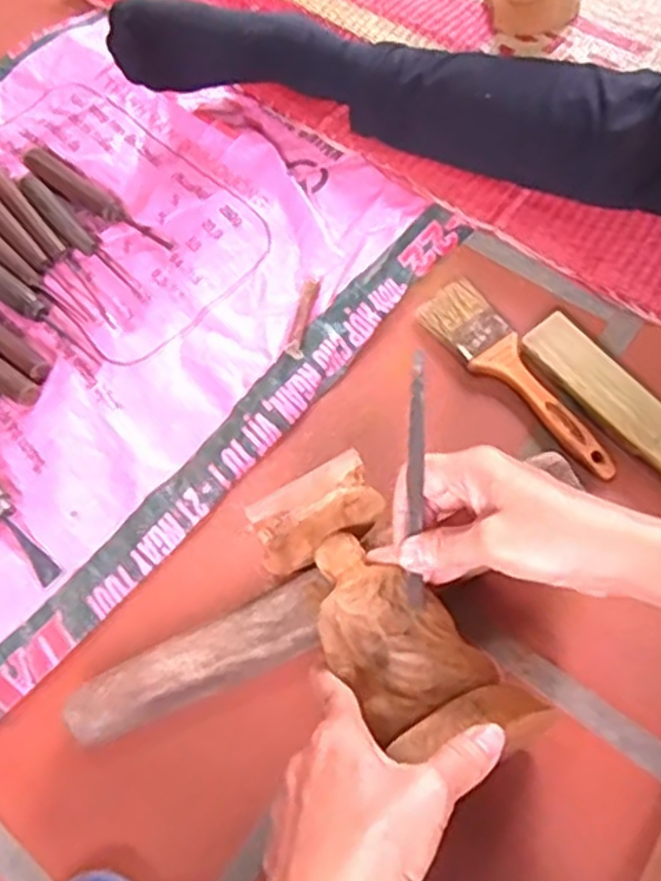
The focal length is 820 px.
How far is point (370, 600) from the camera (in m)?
0.426
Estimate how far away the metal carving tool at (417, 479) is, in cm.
44.5
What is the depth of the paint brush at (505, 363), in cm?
59.4
